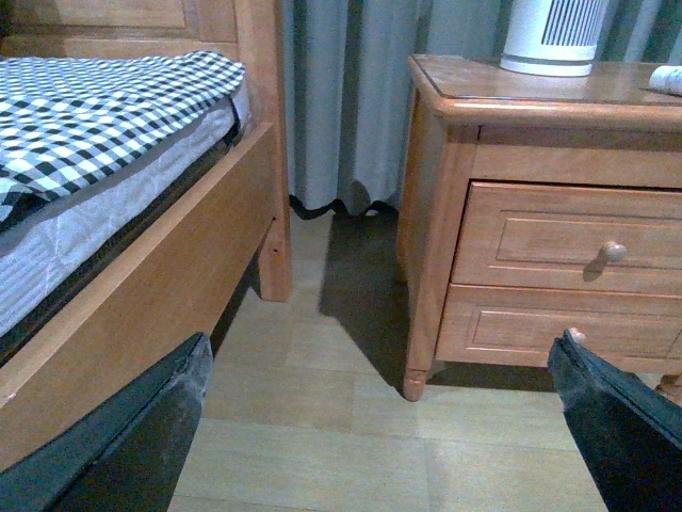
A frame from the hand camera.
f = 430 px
nearer the camera, the spot at <467, 221> or the spot at <254, 433>: The spot at <467, 221>.
farther from camera (the spot at <197, 467> vs the spot at <106, 149>): The spot at <197, 467>.
range to the spot at <577, 32>: 21.6 inches.
